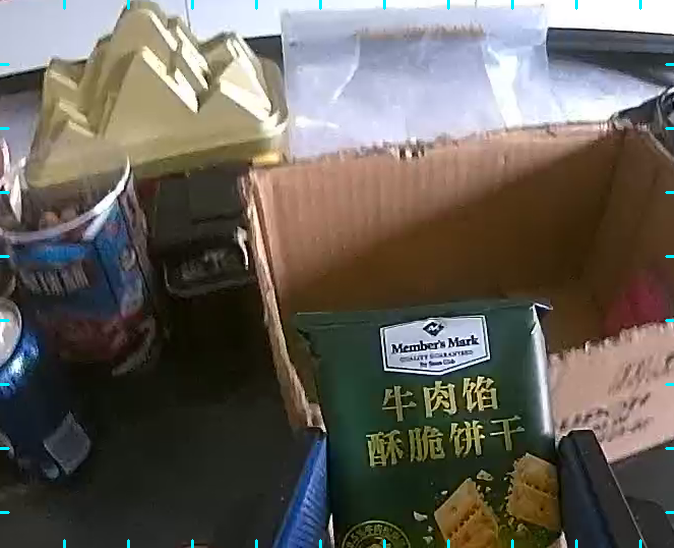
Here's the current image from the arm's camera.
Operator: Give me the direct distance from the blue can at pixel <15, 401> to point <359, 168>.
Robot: The real-world distance between the blue can at pixel <15, 401> and point <359, 168> is approximately 22.8 centimetres.
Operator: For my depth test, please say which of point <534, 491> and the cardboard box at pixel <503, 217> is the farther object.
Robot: Between point <534, 491> and the cardboard box at pixel <503, 217>, the object deeper in the scene is the cardboard box at pixel <503, 217>.
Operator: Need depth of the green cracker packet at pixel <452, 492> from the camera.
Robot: Relative to the camera, the green cracker packet at pixel <452, 492> sits at a depth of 11.1 centimetres.
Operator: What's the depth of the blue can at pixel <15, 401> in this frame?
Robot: In this image, the depth of the blue can at pixel <15, 401> is roughly 30.7 centimetres.
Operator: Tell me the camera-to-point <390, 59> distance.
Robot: The range from the camera to point <390, 59> is 44.5 centimetres.
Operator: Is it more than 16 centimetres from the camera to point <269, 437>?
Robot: Yes
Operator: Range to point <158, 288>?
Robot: The z-distance from the camera to point <158, 288> is 40.7 centimetres.
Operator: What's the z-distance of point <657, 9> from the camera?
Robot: Looking through the camera, point <657, 9> is about 128.0 centimetres away.
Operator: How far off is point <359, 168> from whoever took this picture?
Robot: In this image, the depth of point <359, 168> is roughly 32.7 centimetres.
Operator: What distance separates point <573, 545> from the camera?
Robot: The estimated depth of point <573, 545> from the camera is 9.8 centimetres.
